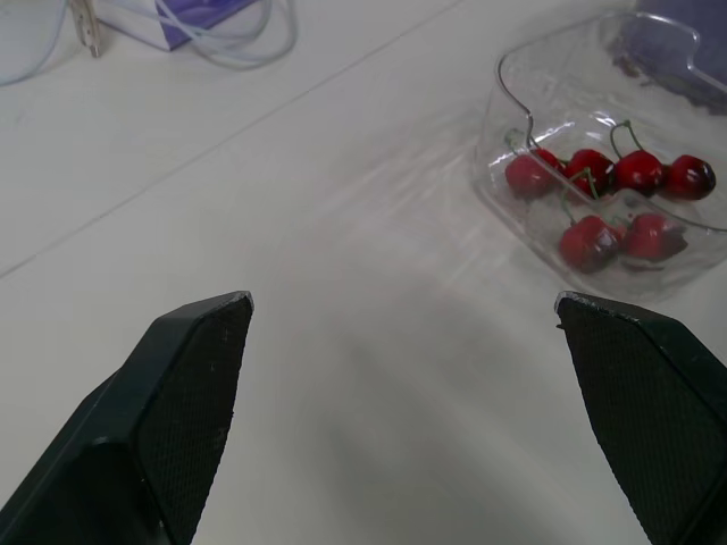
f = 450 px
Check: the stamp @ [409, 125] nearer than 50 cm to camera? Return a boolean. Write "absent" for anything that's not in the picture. absent
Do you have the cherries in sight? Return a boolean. true
